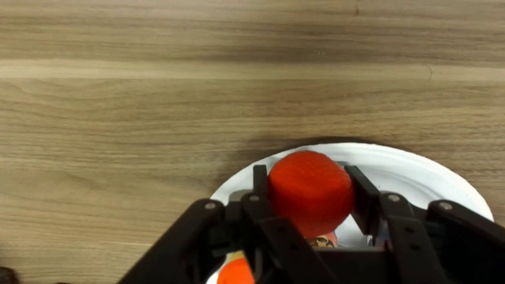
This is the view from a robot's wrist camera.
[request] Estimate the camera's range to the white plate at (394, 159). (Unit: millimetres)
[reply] 169 millimetres
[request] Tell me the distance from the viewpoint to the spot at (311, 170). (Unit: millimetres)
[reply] 147 millimetres
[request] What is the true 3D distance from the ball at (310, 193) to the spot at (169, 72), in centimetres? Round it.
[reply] 11 centimetres
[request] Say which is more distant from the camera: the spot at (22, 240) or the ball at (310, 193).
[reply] the spot at (22, 240)
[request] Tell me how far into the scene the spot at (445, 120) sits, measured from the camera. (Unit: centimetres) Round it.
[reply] 18 centimetres
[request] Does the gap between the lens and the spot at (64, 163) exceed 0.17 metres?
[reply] yep
